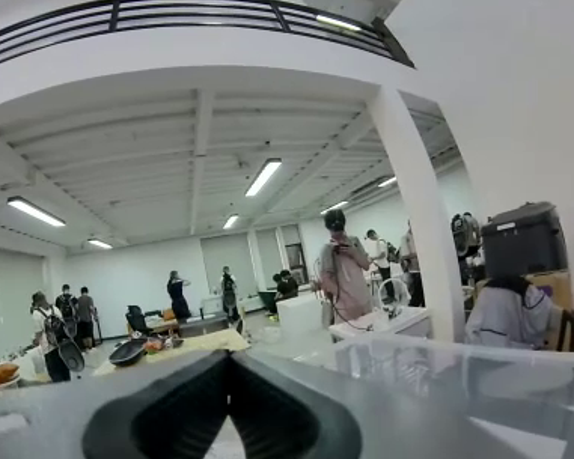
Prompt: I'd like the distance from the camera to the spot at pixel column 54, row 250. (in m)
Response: 3.423m

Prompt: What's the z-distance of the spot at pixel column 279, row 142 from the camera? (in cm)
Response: 294.7cm

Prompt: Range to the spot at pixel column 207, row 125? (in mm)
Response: 1864mm

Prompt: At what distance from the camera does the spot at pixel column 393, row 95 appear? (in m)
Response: 1.914m

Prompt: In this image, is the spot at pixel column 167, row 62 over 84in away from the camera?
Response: no

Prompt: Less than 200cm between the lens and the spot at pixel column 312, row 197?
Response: no

